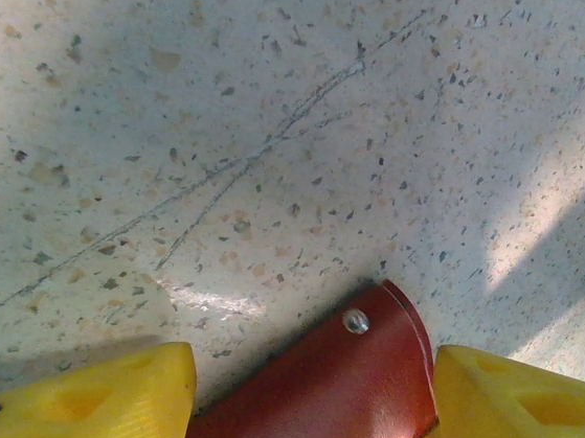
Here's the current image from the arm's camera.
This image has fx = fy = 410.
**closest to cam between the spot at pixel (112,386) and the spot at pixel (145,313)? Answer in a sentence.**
Between the spot at pixel (112,386) and the spot at pixel (145,313), the lens is nearest to the spot at pixel (112,386).

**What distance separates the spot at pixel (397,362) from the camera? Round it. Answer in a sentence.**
The spot at pixel (397,362) lies at roughly 12 cm from the camera.

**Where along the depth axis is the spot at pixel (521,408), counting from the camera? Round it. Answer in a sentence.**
The spot at pixel (521,408) lies at roughly 6 cm from the camera.

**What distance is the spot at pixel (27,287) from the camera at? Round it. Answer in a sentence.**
Seen from the camera, the spot at pixel (27,287) lies at a depth of 8 cm.

